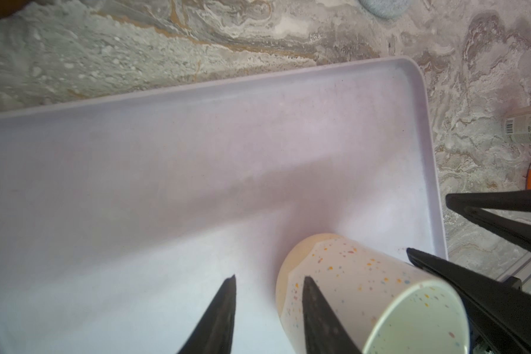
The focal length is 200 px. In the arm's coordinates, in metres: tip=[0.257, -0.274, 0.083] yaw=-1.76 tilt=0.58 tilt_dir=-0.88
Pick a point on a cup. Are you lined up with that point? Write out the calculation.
Cup: at (356, 276)
Spot straight below the gripper: (236, 239)
Gap right in the image: about 0.048 m
Gap up in the image: about -0.003 m
Image right, in the arm's axes = (cos(yaw), sin(yaw)) = (cos(-1.76), sin(-1.76)) = (-0.188, -0.982)
Image up, in the arm's axes = (-sin(yaw), cos(yaw)) = (0.982, -0.188)
Move = gap right * image right + gap up * image up = 0.048 * (-0.188, -0.982) + (-0.003) * (0.982, -0.188) = (-0.012, -0.047) m
Goal = tip + move = (0.257, -0.274) + (-0.012, -0.047) = (0.245, -0.321) m
Length of the move = sqrt((-0.012)^2 + (-0.047)^2) = 0.049 m
Lined up (within 0.02 m)? 0.049 >= 0.02, so no
